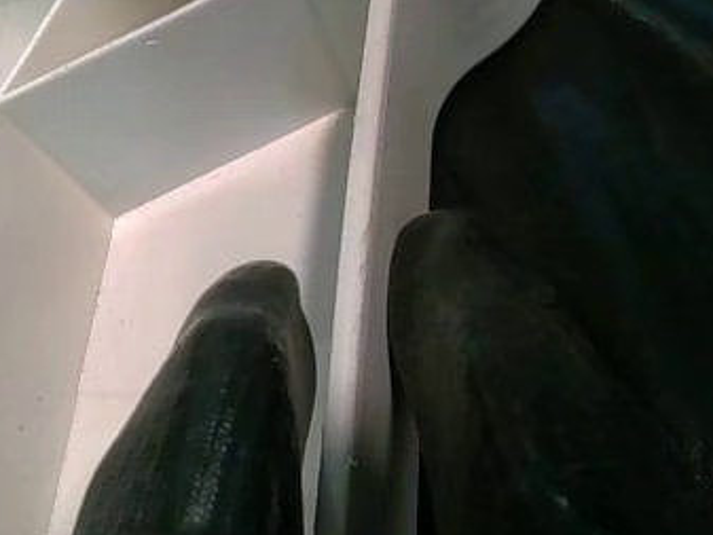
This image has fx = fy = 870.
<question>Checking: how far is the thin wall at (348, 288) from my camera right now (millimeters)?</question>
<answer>That's 92 millimetres.</answer>
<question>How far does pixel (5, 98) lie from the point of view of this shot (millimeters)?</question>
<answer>I'd estimate 136 millimetres.</answer>
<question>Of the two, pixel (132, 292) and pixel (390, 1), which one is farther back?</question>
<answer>Pixel (132, 292), it's more distant.</answer>
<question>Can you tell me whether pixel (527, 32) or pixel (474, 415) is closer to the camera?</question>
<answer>Pixel (474, 415) is closer to the camera.</answer>
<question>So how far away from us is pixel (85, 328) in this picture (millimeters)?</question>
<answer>It's about 151 millimetres away.</answer>
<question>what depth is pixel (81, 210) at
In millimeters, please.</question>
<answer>It's roughly 154 millimetres from the lens.</answer>
